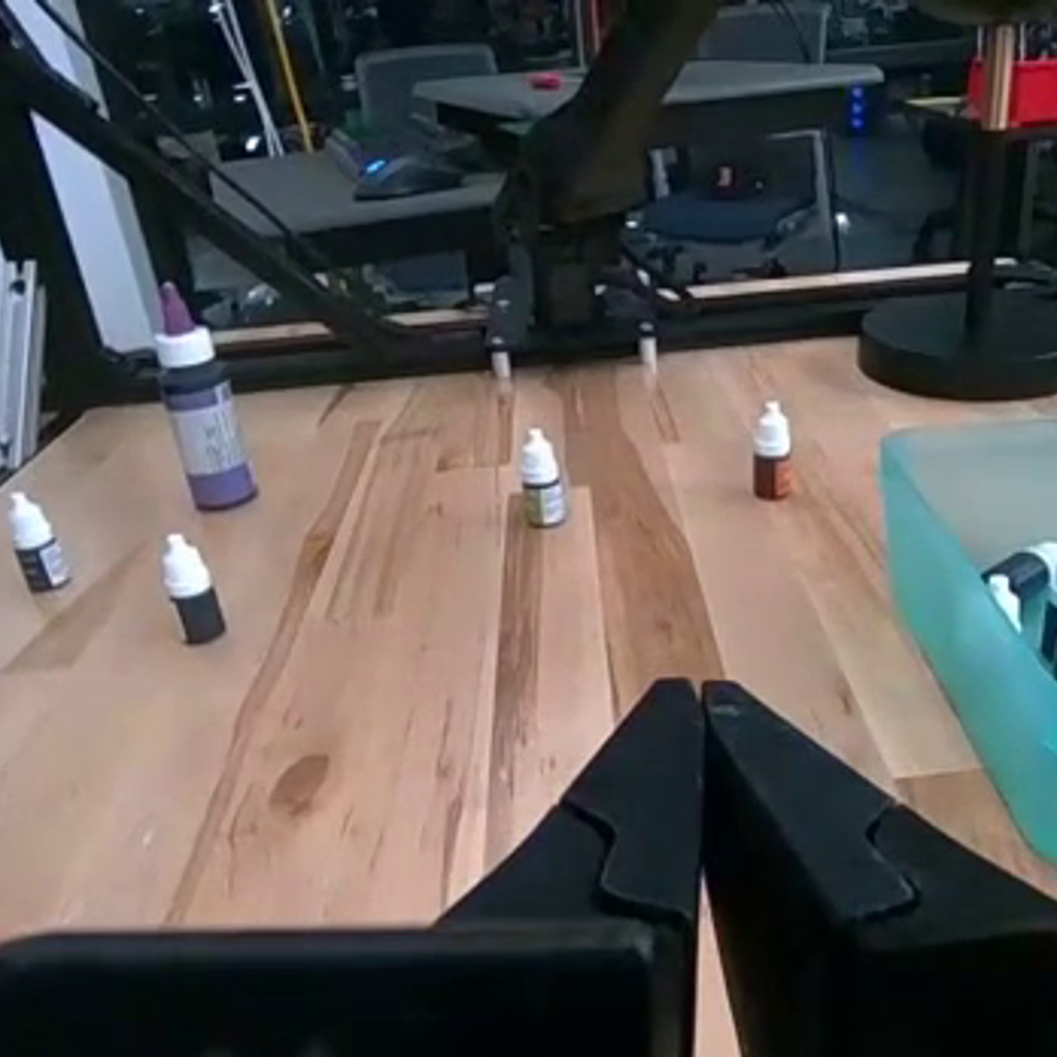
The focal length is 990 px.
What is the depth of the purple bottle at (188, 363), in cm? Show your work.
Real size ≈ 12.4 cm
Edges: (167, 283), (227, 509)
Size in the image = √((227 − 167)² + (509 − 283)²) = 234 px
Distance from the camera = focal length × real size / size in the image = 990 × 12.4 / 234 = 52.5 cm
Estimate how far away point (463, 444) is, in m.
0.61
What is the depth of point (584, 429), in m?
0.62
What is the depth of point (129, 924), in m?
0.29
